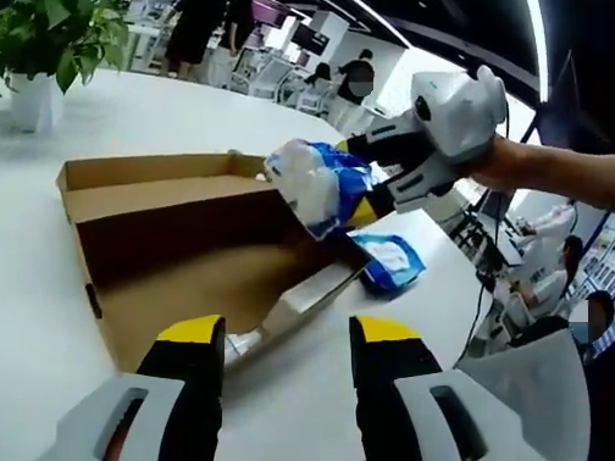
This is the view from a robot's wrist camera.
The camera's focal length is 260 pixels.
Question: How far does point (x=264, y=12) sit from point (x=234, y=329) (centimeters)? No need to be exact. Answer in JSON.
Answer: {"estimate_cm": 355}

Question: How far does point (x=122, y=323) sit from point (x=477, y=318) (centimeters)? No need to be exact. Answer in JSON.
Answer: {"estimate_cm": 69}

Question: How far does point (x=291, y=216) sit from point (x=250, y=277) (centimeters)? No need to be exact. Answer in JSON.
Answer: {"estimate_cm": 11}

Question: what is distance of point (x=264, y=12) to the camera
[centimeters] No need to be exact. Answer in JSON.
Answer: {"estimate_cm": 236}

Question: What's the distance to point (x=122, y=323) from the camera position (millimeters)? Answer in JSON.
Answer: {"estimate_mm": 191}

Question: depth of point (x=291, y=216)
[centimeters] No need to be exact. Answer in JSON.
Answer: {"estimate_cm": 38}

